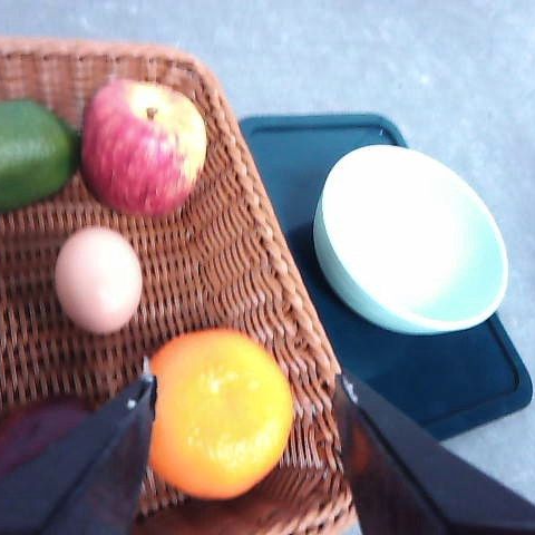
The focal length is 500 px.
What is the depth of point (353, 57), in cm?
50.5
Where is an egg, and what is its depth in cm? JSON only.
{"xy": [98, 275], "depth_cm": 25.7}
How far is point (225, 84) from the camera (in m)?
0.426
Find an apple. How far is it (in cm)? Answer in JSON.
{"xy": [143, 128], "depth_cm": 26.9}
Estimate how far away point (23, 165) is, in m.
0.266
